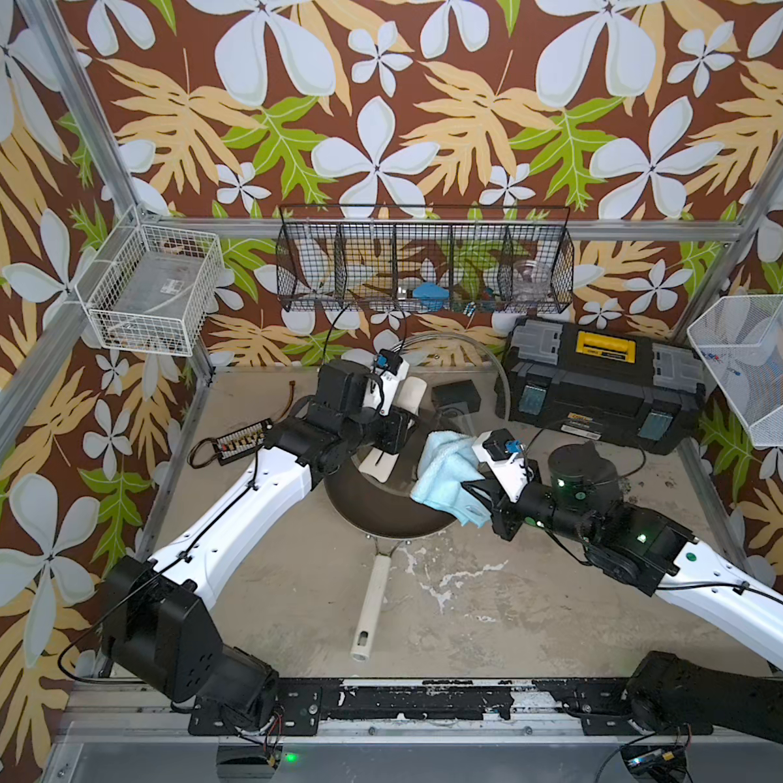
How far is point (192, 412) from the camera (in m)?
1.214
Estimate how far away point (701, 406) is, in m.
0.940
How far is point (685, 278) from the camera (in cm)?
106.3
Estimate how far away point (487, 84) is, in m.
0.769
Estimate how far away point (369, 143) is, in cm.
84.7
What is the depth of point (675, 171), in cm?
88.3
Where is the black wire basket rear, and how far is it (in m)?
(455, 259), 0.996 m
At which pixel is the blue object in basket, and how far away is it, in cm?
(432, 296), 96.6 cm
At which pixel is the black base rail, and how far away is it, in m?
(526, 706), 0.765 m
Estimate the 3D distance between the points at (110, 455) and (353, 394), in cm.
55.5
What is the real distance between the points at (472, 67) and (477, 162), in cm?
14.8
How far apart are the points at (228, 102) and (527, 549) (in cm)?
95.5
